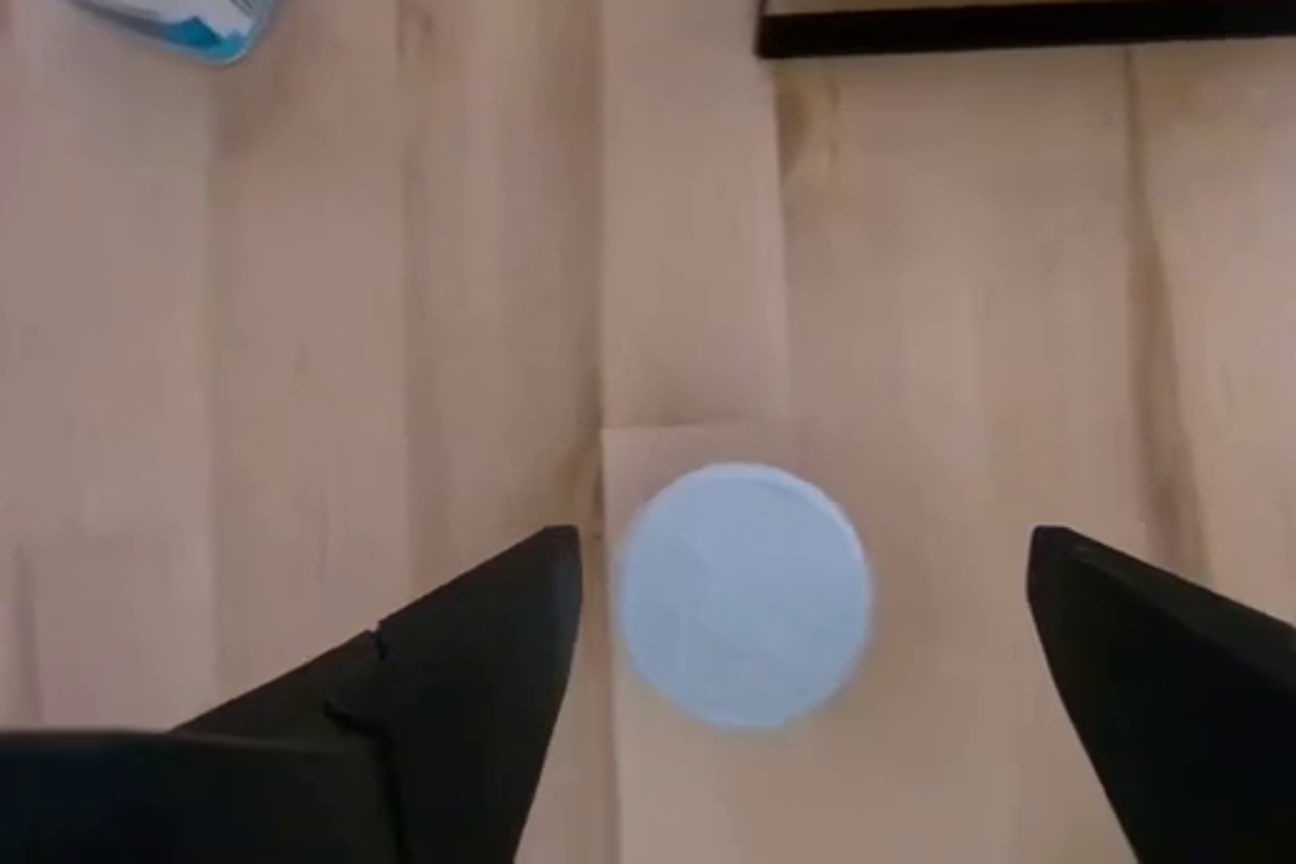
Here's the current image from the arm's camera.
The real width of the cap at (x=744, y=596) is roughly 3.7 centimetres.
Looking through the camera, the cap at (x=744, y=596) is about 11.7 centimetres away.
